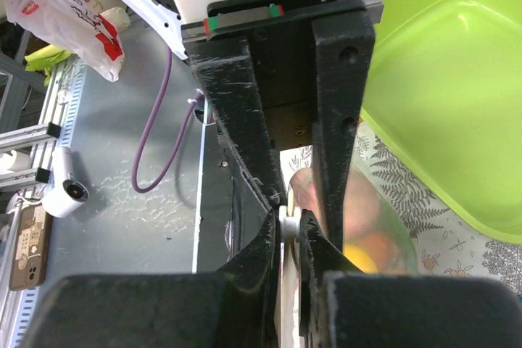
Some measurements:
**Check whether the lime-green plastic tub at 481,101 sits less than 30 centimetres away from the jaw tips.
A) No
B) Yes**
A

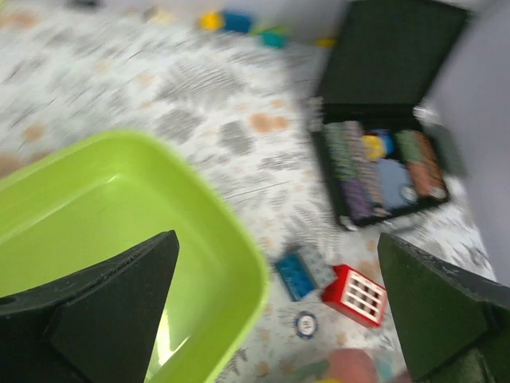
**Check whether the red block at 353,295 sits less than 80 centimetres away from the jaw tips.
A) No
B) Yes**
B

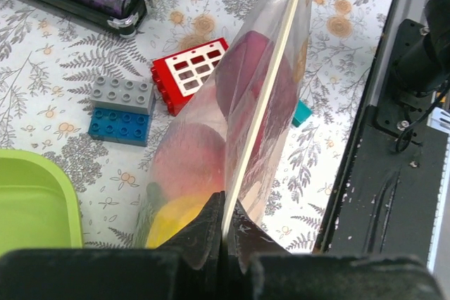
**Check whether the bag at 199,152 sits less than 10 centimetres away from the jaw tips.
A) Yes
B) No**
A

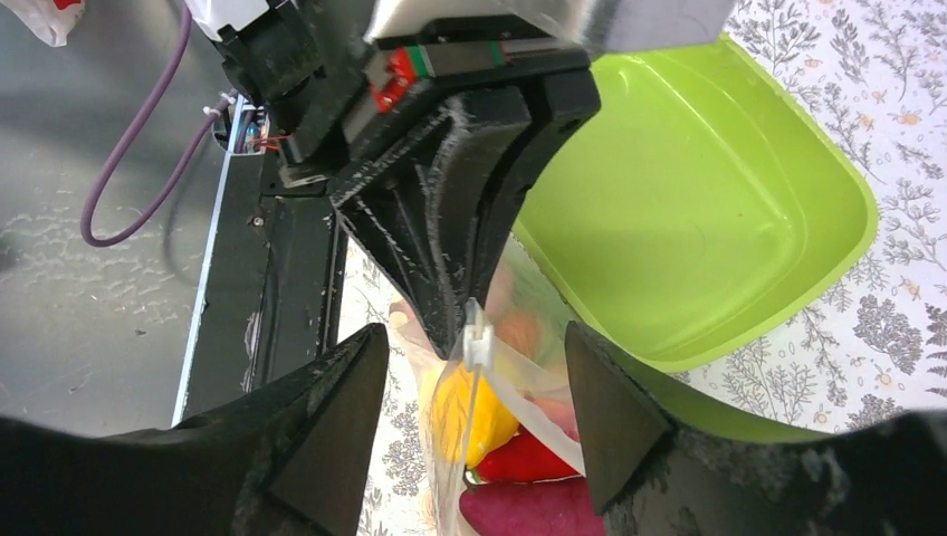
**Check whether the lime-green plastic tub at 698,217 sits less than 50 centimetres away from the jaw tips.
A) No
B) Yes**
B

